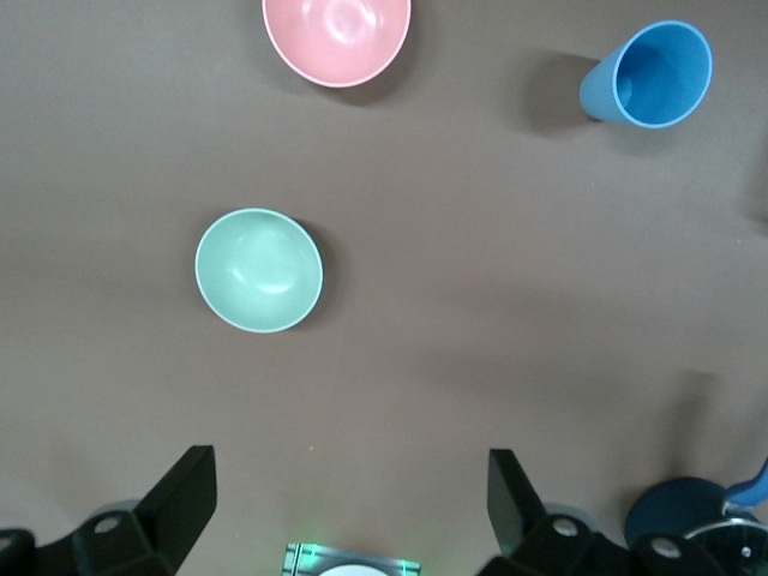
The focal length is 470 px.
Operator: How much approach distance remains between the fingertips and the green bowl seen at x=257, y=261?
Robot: around 38.1 cm
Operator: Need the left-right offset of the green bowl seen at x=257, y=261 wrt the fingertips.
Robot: left by 13.5 cm
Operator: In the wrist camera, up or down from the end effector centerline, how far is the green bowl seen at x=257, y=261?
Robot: up by 5.0 cm
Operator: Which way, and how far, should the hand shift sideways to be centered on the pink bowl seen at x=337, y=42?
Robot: left by 3.6 cm
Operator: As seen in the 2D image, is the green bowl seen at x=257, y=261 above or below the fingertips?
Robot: above
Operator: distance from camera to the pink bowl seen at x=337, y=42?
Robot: around 46.5 cm
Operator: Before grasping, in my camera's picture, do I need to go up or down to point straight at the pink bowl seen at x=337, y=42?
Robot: up
